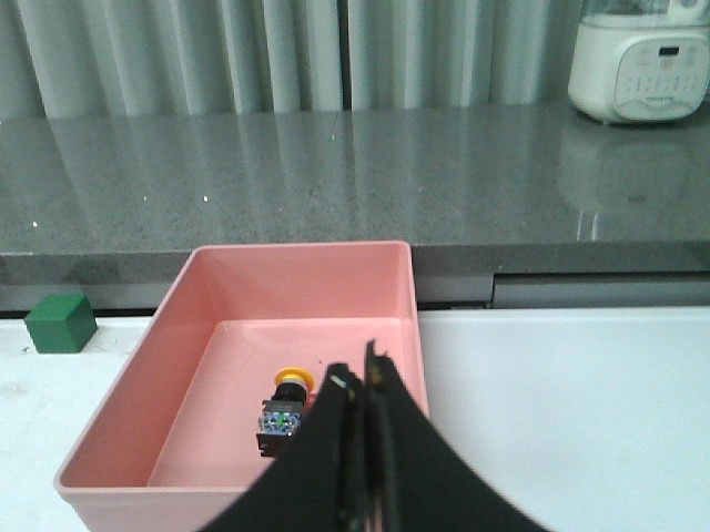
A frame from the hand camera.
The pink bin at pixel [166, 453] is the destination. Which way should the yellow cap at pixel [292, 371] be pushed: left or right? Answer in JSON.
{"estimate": "left"}
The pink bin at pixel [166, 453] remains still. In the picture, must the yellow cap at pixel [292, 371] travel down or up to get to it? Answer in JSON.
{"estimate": "down"}
